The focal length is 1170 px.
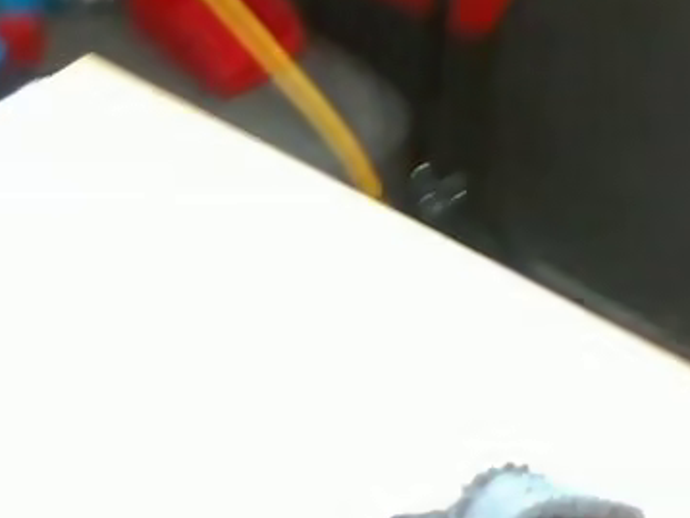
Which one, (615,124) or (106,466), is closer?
(106,466)

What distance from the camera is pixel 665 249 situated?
1.299m

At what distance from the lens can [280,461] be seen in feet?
1.998

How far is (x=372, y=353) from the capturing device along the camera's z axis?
660 millimetres

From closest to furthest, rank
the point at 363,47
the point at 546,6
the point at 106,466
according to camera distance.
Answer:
the point at 106,466 → the point at 546,6 → the point at 363,47

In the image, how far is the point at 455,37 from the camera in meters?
1.364

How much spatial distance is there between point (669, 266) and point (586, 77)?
0.239 meters

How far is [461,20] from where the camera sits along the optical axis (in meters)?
1.341

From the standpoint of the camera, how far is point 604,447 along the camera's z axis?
1.999 ft

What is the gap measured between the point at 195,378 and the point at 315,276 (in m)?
0.102

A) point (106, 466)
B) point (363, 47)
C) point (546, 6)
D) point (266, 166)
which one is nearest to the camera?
point (106, 466)

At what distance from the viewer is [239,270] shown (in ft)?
2.335

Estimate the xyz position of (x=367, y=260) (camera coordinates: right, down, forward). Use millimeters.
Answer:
(13, 1, 716)

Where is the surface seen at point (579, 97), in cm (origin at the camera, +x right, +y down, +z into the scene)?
(25.5, -17.6, 127.0)

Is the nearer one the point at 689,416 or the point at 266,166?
the point at 689,416

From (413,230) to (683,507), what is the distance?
0.813 feet

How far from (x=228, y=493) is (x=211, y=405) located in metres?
0.059

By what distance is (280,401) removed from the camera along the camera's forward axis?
25.11 inches

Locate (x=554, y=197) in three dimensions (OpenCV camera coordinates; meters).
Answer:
(0.249, -0.074, 1.390)

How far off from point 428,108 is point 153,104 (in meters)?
0.687

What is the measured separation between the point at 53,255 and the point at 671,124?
0.706m

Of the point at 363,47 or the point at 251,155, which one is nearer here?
the point at 251,155

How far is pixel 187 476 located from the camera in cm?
60.4
